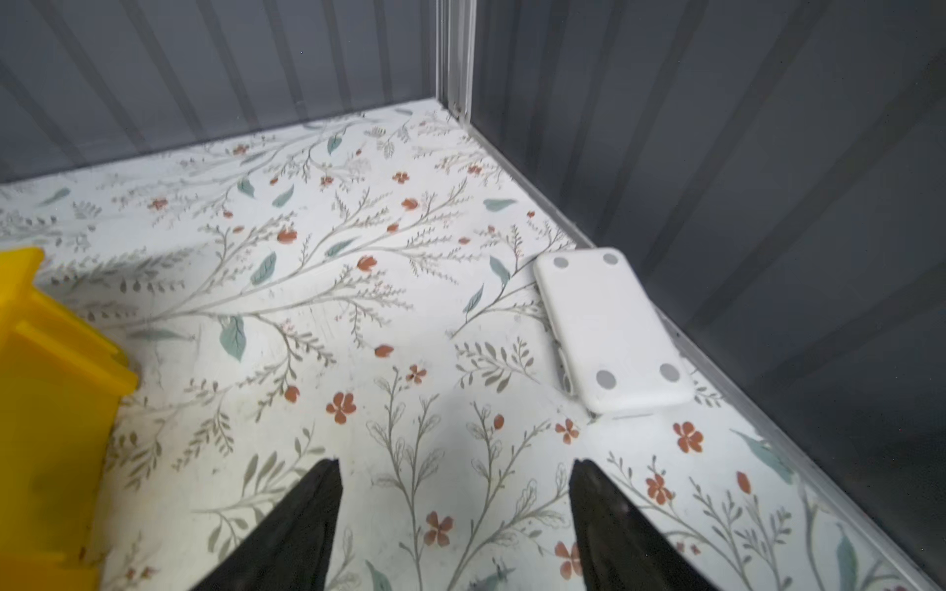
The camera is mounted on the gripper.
Compute the distance along the gripper's forward axis from the finger tips to the yellow bin at pixel x=67, y=378. (Unit: cm) Leave out the unit.
Answer: 6.1
Estimate the left/right move needed to align the gripper with the yellow bin at pixel x=67, y=378. (Unit: cm) Leave out the unit. Use signs: + is right.
Answer: -19.0
